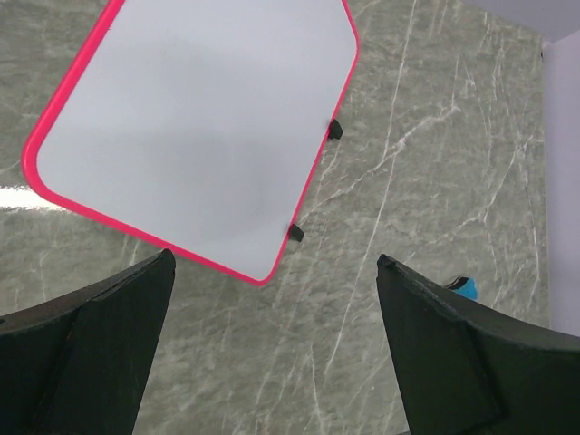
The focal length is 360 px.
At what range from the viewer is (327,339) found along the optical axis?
47.4cm

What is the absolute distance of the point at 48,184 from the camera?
201 millimetres

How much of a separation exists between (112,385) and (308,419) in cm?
42.2

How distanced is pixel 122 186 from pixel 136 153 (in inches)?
0.95

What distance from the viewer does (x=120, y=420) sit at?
10.5cm

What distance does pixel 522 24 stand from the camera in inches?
26.95

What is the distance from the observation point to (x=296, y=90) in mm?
375

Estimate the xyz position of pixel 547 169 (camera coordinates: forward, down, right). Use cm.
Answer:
(70.2, -10.2, 51.9)

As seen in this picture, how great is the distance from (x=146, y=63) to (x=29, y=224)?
220mm

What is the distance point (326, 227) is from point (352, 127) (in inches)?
5.95

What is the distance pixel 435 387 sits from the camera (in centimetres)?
9.7

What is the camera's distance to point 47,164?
0.650 feet

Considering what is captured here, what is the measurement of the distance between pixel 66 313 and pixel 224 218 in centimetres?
25.1

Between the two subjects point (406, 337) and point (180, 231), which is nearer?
point (406, 337)

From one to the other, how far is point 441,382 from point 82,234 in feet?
1.208

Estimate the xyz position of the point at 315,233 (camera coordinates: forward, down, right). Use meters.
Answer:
(0.473, 0.018, 0.036)

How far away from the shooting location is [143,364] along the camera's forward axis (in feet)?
0.395

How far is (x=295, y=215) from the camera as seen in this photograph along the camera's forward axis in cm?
43.3

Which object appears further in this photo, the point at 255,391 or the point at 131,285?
the point at 255,391

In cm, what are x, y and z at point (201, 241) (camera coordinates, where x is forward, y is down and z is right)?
(31.2, 1.9, -7.6)

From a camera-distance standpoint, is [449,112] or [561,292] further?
[561,292]

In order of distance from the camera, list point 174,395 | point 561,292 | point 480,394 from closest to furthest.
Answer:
point 480,394 < point 174,395 < point 561,292

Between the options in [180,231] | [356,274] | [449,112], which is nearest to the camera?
[180,231]
